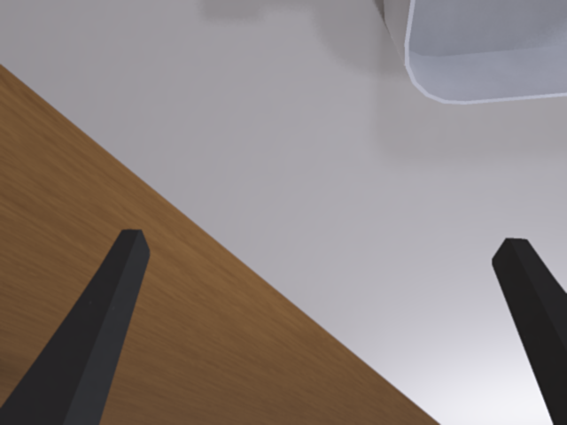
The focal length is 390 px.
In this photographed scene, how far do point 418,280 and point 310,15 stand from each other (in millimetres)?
330

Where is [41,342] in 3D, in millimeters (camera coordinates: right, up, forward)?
(-1458, -781, 2348)

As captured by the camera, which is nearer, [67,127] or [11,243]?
[67,127]

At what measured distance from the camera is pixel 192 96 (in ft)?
0.900

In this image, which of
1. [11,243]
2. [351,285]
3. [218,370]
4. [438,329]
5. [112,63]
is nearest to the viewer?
[112,63]

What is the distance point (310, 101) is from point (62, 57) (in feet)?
0.543

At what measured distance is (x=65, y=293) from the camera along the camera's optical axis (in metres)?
1.936

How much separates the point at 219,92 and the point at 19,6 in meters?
0.124

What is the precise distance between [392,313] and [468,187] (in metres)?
0.235

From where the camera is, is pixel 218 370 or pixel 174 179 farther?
pixel 218 370

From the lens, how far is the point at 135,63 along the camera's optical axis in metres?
0.256

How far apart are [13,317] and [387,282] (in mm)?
2339

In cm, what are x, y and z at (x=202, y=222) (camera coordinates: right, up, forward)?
(-7.8, -1.0, 37.5)

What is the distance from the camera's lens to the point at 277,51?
25.1 centimetres

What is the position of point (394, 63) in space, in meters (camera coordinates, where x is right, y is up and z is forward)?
(0.074, 0.099, 0.258)

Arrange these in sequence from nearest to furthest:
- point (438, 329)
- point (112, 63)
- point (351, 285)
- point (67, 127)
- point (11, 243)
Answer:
point (112, 63), point (351, 285), point (438, 329), point (67, 127), point (11, 243)

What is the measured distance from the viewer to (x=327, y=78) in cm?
26.5

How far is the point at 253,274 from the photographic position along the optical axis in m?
1.831

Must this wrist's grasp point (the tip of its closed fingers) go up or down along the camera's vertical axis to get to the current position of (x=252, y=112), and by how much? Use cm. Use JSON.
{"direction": "up", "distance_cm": 8.3}

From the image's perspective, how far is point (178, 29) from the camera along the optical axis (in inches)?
9.45

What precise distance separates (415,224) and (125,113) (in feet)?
0.907

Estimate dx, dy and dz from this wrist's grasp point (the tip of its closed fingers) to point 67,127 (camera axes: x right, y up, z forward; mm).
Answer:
(-680, 272, 1089)

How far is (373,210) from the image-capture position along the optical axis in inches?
14.39

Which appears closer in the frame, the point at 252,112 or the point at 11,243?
the point at 252,112

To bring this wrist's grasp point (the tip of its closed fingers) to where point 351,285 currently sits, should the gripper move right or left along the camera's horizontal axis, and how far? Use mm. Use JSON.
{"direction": "right", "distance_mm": 69}

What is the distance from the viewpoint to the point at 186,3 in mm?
229

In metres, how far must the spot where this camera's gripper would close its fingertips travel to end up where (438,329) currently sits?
0.510
